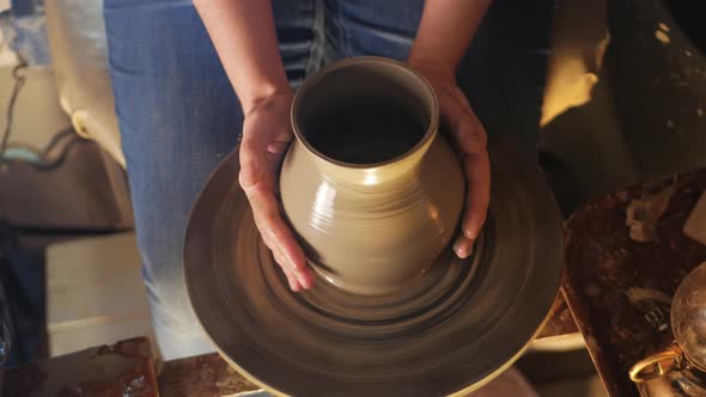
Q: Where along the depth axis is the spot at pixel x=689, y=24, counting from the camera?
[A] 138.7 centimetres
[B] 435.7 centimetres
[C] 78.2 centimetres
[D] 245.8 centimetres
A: A
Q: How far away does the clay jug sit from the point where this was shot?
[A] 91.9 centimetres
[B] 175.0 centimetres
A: A
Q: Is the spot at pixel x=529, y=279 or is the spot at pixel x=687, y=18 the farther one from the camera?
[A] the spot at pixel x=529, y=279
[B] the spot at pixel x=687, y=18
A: B
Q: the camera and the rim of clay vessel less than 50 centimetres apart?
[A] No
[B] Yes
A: A
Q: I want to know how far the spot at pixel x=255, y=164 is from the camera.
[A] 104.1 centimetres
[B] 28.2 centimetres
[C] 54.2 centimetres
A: A
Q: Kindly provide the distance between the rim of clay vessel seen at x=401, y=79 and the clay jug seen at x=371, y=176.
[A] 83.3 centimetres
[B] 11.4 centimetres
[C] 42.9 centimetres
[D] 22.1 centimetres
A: B
